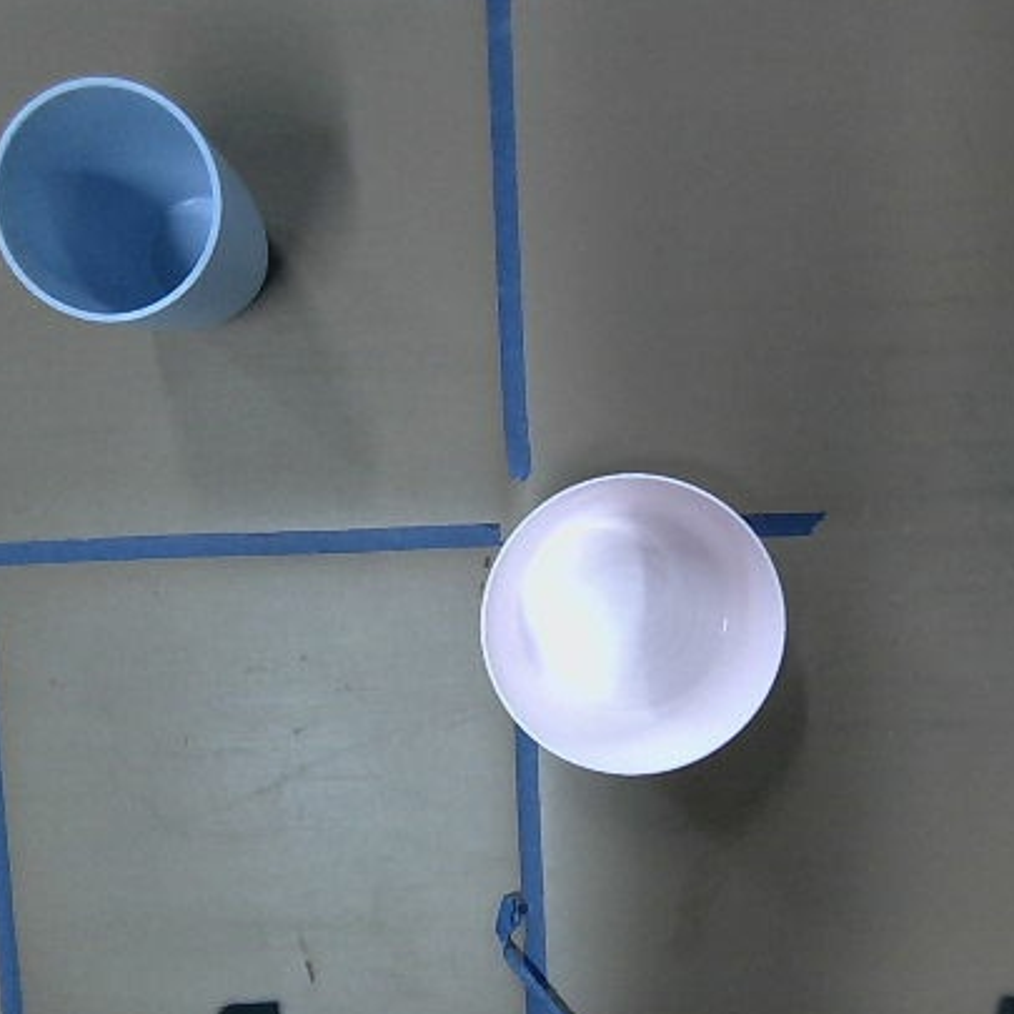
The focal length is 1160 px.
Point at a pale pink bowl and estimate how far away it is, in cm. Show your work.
Pixel: (632, 627)
Edge pixels: (481, 624), (787, 624)
Span in pixels = 787 - 481 = 306 px
Actual span ≈ 12.0 cm
Depth = focal length · actual span / span in pixels = 1160 · 12.0 / 306 = 45.5 cm
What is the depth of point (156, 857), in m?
0.52
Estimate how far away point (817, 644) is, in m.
0.50
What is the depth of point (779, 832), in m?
0.51
